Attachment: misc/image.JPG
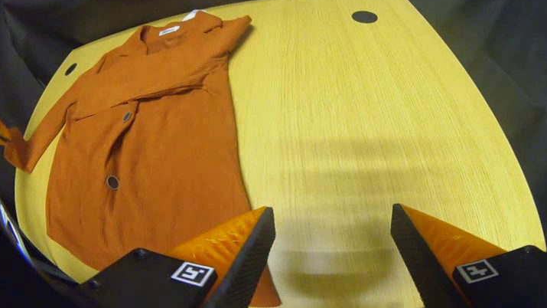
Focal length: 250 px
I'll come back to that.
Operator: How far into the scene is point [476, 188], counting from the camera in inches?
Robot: About 8.8 inches from the camera.
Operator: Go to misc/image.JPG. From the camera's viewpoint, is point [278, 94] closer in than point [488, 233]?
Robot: no
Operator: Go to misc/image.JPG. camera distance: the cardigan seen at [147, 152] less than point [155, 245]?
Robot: no
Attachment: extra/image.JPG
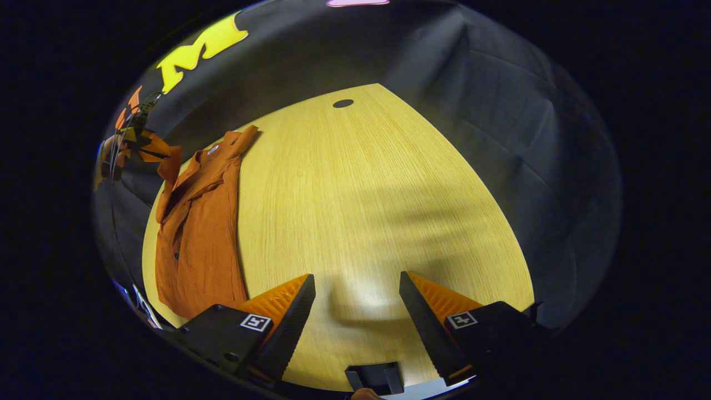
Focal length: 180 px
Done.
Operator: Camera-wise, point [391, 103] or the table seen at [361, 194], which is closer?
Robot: The table seen at [361, 194] is nearer the lens.
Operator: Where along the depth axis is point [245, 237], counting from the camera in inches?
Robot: 9.0 inches, roughly.
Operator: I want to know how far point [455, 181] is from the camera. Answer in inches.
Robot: 8.6 inches from the camera.
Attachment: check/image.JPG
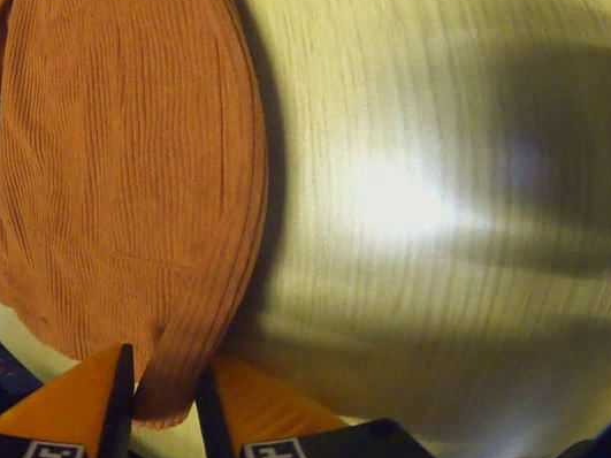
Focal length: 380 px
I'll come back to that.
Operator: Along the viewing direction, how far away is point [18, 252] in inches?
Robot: Roughly 7.1 inches from the viewpoint.
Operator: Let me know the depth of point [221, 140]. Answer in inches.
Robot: Point [221, 140] sits about 4.6 inches away.
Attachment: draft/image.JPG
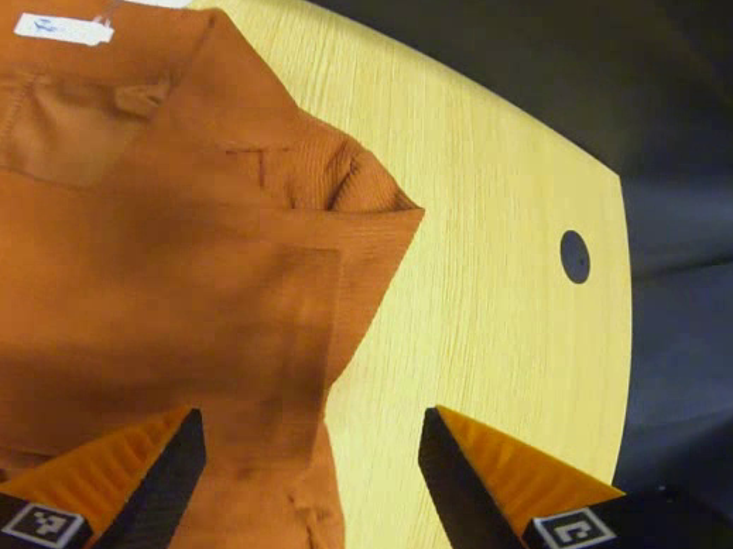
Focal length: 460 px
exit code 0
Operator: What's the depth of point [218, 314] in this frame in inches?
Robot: I'd say 7.9 inches.
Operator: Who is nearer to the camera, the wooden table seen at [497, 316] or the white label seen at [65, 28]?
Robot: It looks like the white label is nearer.
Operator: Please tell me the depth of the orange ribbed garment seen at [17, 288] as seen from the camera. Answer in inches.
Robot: The depth is 6.0 inches.
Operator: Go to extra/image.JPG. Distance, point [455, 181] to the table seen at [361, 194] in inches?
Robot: About 5.2 inches.
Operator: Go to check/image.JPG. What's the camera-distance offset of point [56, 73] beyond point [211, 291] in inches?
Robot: Something like 1.1 inches.
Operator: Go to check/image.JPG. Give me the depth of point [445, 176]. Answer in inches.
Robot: 4.0 inches, roughly.
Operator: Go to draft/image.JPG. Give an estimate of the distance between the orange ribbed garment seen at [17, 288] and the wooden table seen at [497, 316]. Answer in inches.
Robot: roughly 11.7 inches
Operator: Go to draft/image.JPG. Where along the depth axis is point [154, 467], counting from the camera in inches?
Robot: The camera is 3.9 inches from point [154, 467].
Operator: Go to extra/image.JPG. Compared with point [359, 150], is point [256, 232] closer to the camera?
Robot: yes
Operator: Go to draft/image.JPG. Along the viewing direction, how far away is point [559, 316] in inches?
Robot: 14.4 inches.
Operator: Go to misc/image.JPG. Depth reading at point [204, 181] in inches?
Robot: 11.4 inches from the camera.
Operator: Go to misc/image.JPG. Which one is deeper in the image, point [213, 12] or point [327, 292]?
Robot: Point [213, 12] is the more distant one.
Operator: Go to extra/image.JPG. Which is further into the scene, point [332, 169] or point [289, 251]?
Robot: The farther one is point [332, 169].
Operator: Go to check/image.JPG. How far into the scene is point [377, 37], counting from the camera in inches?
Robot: It's roughly 3.9 inches from the lens.
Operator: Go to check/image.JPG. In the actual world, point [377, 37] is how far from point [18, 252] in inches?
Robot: Roughly 9.2 inches.
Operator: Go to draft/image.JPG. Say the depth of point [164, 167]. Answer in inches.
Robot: The camera is 7.6 inches from point [164, 167].
